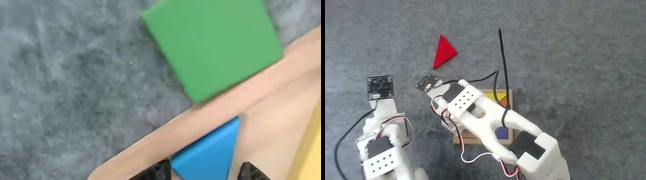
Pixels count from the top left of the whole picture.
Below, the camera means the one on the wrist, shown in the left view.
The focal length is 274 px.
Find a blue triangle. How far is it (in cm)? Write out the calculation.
Location: (210, 165)
Edges: (176, 153), (230, 166)
Size in the image = √((230 - 176)² + (166 - 153)²) = 56 px
True size ≈ 2.4 cm
Distance = focal length × true size / size in the image = 274 × 2.4 / 56 = 11.7 cm
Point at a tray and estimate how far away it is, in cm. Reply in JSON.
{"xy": [148, 153], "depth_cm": 11.9}
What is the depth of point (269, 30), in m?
0.094
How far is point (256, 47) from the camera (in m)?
0.097
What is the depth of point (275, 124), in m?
0.116
